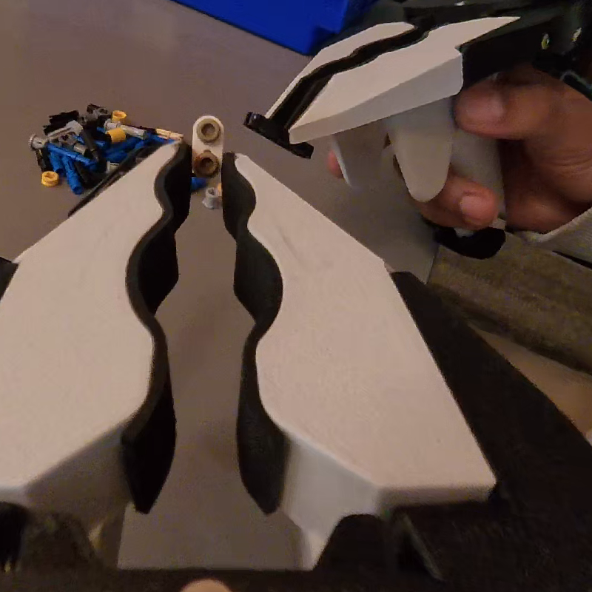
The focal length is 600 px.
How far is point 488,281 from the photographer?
1.092 feet

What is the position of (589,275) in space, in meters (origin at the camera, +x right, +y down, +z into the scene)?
(0.166, -0.017, 0.375)

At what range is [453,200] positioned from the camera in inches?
10.47

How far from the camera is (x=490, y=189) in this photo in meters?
0.28

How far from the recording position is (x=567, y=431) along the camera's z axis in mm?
79

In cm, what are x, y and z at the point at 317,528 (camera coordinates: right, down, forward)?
(0.2, 2.7, 7.9)

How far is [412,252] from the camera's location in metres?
0.31

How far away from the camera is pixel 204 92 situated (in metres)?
0.36

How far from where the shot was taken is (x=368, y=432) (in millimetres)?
75

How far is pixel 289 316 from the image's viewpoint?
89 mm

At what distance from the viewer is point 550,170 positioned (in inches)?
11.25
